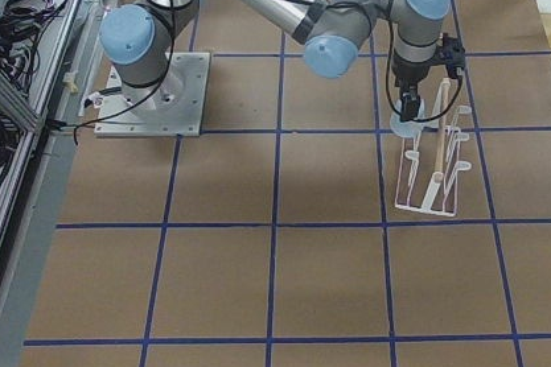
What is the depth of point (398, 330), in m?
0.951
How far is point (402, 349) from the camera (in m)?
0.934
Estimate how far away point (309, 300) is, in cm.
98.2
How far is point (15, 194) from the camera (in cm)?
185.9
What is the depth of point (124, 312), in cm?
97.2
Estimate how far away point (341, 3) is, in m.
0.771
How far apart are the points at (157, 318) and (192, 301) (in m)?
0.072
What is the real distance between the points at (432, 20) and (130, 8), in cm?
65.3
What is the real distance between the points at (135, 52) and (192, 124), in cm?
22.3
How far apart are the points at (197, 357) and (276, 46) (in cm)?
78.1
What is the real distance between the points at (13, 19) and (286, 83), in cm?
171.4
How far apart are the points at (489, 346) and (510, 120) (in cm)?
53.5
